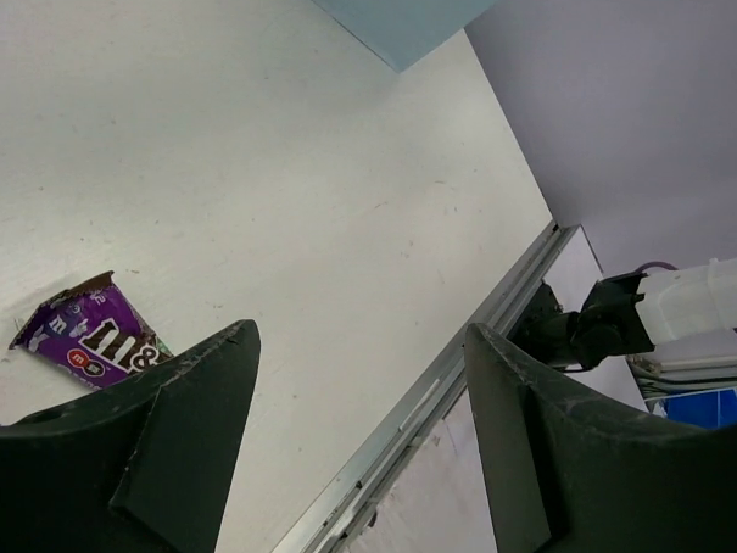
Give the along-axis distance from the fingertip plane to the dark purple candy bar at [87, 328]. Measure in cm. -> Roughly 5.1 cm
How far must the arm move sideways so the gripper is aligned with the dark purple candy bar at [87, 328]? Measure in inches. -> 5.6 in to the left
